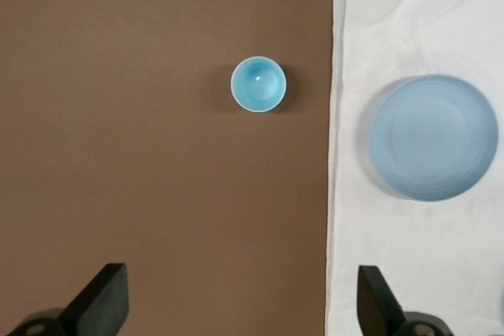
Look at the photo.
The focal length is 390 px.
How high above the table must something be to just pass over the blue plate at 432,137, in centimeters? 1.8
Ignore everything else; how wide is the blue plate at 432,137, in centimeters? 19.6
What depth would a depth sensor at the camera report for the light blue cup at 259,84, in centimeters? 62.2
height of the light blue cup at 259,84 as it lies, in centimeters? 2.8
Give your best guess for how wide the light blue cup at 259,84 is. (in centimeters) 8.3
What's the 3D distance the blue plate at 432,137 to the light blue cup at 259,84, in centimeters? 28.5
